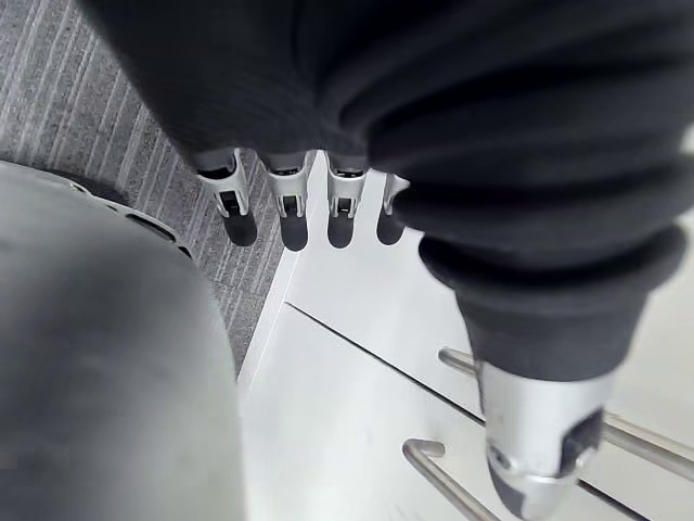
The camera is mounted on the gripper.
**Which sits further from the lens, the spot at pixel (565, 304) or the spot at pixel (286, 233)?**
the spot at pixel (286, 233)

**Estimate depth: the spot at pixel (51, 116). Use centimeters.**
42.8 cm

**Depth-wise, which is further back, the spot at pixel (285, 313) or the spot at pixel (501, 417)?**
the spot at pixel (285, 313)

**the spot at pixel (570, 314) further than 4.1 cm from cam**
yes

